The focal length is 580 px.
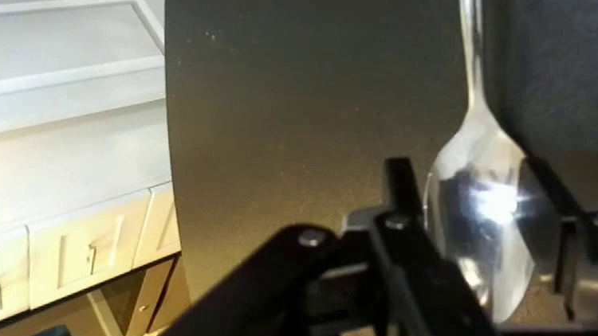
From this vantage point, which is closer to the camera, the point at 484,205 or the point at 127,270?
the point at 484,205

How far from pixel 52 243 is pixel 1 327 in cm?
38.5

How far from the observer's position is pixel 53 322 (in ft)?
7.769

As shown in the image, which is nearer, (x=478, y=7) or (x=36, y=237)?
(x=478, y=7)

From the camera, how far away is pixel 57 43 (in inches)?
61.39

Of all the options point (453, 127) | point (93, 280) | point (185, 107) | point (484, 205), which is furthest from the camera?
point (93, 280)

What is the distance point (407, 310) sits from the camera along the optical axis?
92 mm

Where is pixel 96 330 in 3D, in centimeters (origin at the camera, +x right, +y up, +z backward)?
(-81.7, -66.2, -253.0)

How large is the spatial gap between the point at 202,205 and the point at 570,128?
0.289 m

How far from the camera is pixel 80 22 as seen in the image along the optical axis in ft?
5.364

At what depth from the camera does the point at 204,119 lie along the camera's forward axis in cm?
37.8

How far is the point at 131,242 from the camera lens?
5.761 ft

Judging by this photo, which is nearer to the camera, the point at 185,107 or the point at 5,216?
the point at 185,107

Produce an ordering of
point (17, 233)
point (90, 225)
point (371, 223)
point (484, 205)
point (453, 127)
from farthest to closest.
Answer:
point (90, 225) → point (17, 233) → point (453, 127) → point (484, 205) → point (371, 223)

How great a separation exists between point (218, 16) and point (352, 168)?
0.125 metres

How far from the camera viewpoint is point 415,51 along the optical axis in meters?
0.215

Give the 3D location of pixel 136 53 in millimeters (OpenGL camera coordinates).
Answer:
(-429, 307, -1611)

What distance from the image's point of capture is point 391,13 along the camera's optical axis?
0.220 meters

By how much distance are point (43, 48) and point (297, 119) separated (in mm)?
1420

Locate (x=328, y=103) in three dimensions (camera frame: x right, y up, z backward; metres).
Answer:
(0.014, 0.030, -0.268)

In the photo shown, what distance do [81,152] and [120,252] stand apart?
0.382m

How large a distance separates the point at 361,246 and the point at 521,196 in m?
0.061

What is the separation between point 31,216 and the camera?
1.434 m
